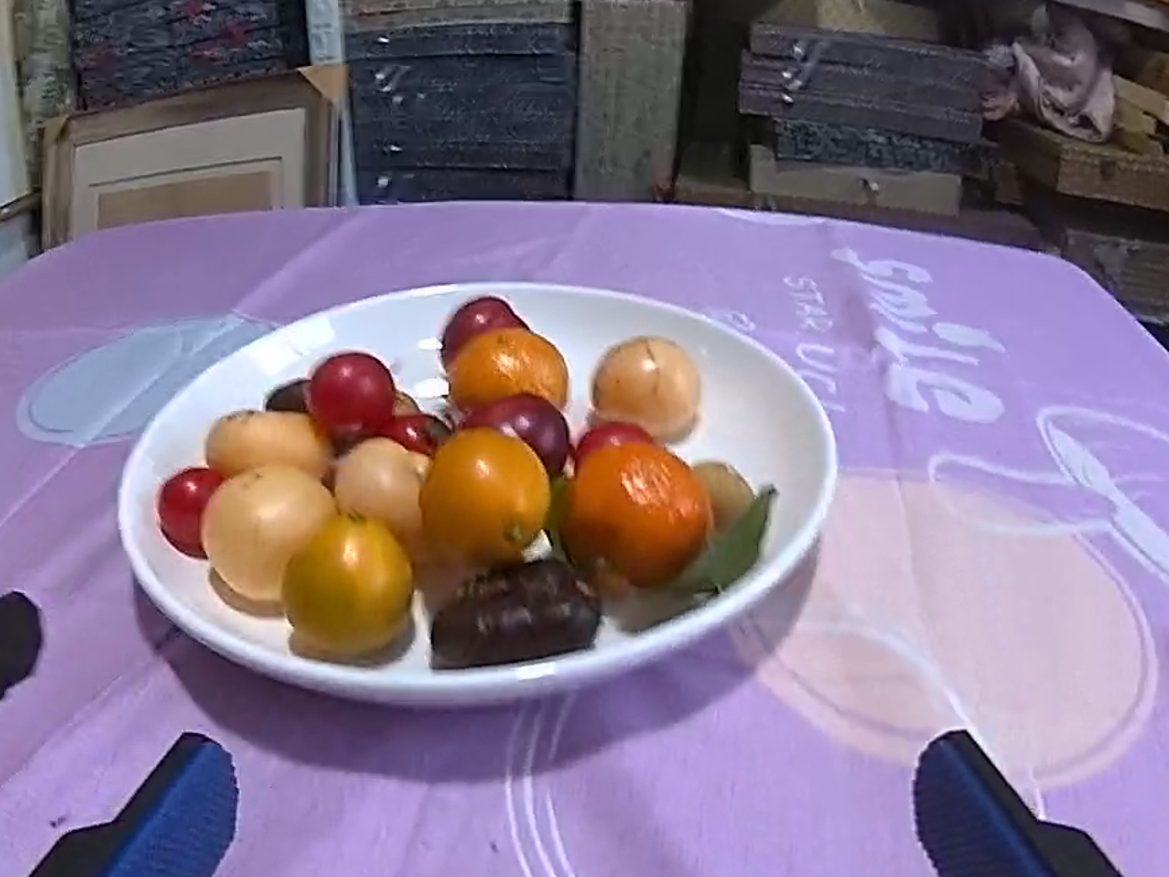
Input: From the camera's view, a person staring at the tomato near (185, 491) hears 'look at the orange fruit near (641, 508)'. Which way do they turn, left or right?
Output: Right.
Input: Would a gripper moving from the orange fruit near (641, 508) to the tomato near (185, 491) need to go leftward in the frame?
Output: Yes.
